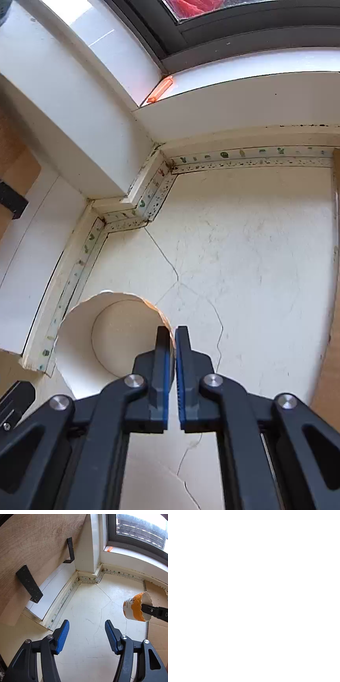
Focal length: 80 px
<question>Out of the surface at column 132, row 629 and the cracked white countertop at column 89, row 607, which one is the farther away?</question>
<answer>The cracked white countertop at column 89, row 607.</answer>
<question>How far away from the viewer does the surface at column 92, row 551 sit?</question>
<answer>Approximately 23.8cm.</answer>
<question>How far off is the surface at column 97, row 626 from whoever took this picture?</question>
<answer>Approximately 22.4cm.</answer>
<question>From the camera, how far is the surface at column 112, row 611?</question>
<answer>Approximately 24.9cm.</answer>
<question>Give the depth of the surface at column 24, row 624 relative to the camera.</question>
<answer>Approximately 24.7cm.</answer>
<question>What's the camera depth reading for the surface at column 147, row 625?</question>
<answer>Approximately 19.5cm.</answer>
